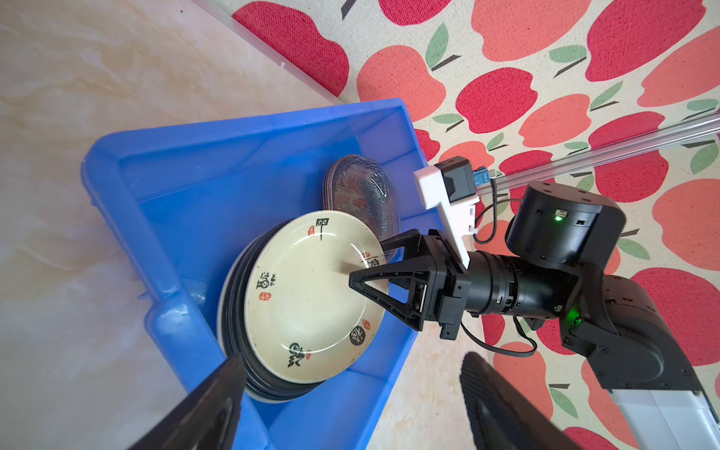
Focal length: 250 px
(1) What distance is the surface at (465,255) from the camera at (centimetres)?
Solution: 23.0 cm
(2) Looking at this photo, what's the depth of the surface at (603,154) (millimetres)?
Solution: 660 mm
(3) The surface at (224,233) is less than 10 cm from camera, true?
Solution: No
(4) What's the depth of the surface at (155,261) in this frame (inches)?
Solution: 4.7 in
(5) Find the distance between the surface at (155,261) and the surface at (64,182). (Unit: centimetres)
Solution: 12.0 cm
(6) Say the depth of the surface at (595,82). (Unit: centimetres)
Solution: 47.0 cm
